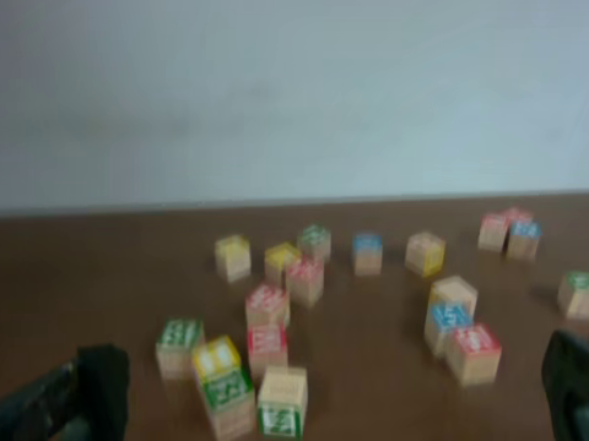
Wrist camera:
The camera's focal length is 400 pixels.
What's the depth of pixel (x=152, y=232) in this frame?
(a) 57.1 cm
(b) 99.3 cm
a
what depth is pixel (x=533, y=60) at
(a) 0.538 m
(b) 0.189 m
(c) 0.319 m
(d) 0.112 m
a
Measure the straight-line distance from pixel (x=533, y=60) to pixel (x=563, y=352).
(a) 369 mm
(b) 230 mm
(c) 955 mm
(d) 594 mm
d
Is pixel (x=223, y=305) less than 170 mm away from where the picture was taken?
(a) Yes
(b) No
b
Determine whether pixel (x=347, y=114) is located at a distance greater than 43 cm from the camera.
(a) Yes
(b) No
a
